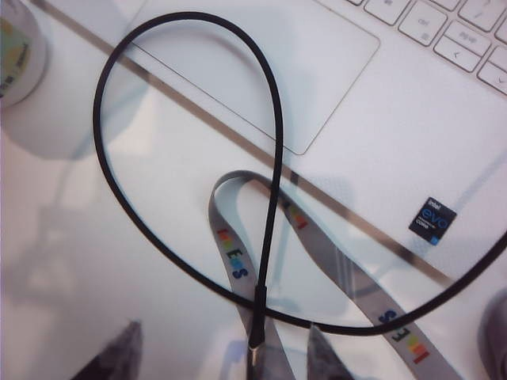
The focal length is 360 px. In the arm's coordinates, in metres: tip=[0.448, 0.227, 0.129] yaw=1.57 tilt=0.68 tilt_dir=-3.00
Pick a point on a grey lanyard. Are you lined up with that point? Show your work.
Grey lanyard: at (230, 252)
Where the gripper would land, going straight down: (259, 286)
Error right in the picture ≈ -0.015 m
Error up in the picture ≈ 0.015 m
Picture right, in the arm's axes = (cos(yaw), sin(yaw)) = (cos(1.57), sin(1.57)) = (0.001, 1.000)
Picture up, in the arm's axes = (-sin(yaw), cos(yaw)) = (-1.000, 0.001)
Move = error right × picture right + error up × picture up = -0.015 × (0.001, 1.000) + 0.015 × (-1.000, 0.001) = (-0.015, -0.015) m
Goal = tip + move = (0.448, 0.227) + (-0.015, -0.015) = (0.433, 0.212) m
Distance to move = √((-0.015)² + (-0.015)²) = 0.021 m
Lined up (within 0.02 m)? 0.021 ≥ 0.02, so no
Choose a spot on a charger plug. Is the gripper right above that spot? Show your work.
Charger plug: at (256, 350)
Where the gripper would land, going straight down: (259, 286)
Error right in the picture ≈ -0.001 m
Error up in the picture ≈ -0.030 m
Picture right, in the arm's axes = (cos(yaw), sin(yaw)) = (cos(1.57), sin(1.57)) = (0.001, 1.000)
Picture up, in the arm's axes = (-sin(yaw), cos(yaw)) = (-1.000, 0.001)
Move = error right × picture right + error up × picture up = -0.001 × (0.001, 1.000) + (-0.030) × (-1.000, 0.001) = (0.030, -0.001) m
Goal = tip + move = (0.448, 0.227) + (0.030, -0.001) = (0.478, 0.226) m
Distance to move = √(0.030² + (-0.001)²) = 0.030 m
Lined up (within 0.02 m)? 0.030 ≥ 0.02, so no
